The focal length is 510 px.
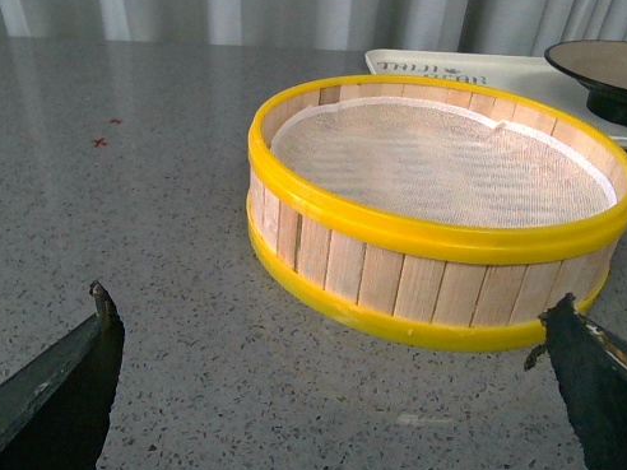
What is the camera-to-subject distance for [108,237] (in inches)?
11.89

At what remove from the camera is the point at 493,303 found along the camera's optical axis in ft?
0.761

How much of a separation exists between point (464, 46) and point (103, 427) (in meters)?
0.762

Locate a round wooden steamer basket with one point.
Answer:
(439, 215)

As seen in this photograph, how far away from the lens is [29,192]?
13.38 inches

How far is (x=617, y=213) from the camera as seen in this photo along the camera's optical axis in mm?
243

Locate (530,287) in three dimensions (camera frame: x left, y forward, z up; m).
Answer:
(-0.096, 0.231, -0.023)

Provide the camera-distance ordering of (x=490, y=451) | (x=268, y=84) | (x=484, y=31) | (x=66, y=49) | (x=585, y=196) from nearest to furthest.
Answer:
(x=490, y=451)
(x=585, y=196)
(x=268, y=84)
(x=66, y=49)
(x=484, y=31)

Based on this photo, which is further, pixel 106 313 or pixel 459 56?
pixel 459 56

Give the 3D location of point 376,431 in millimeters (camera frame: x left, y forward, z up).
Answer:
(-25, 207, -78)

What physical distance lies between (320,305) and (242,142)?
220mm

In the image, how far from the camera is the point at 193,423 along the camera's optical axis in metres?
0.201

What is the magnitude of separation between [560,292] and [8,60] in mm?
660

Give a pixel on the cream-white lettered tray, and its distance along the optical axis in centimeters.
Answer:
(439, 64), 67.6 centimeters

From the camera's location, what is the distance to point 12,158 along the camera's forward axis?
0.380 meters

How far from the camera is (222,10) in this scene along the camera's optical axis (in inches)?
26.55

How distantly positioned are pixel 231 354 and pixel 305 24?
0.592 meters

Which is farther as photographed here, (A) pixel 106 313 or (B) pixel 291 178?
(B) pixel 291 178

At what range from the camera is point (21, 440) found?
0.215 feet
